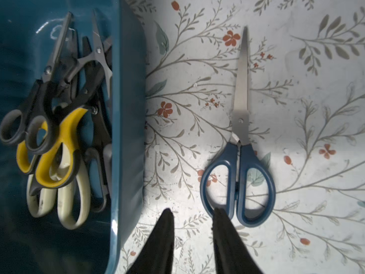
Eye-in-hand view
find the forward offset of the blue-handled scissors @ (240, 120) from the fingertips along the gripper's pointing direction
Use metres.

Approximately 0.079 m

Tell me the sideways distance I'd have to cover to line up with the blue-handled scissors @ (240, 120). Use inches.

Right by 1.6 in

